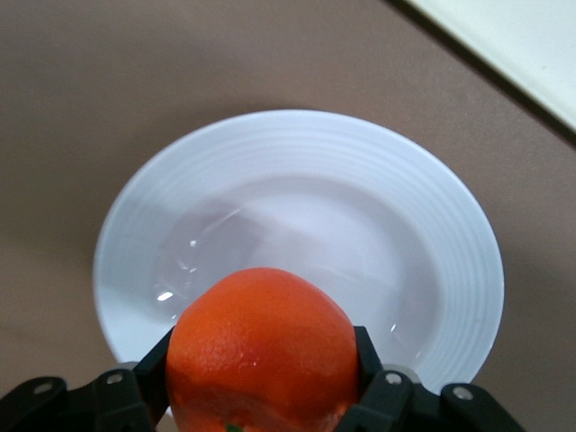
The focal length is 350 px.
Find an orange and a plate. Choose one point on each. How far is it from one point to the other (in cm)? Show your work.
Orange: pixel (263, 359), depth ≈ 11.2 cm
Plate: pixel (325, 197), depth ≈ 18.8 cm
Gap in the image plane ≈ 6.3 cm
Depth gap = 18.8 - 11.2 = 7.6 cm
Distance = √(gap in the image plane² + depth gap²) = √(6.3² + 7.6²) = 9.9 cm
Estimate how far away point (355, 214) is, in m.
0.193
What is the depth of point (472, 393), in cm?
10.1
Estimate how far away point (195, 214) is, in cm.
19.2
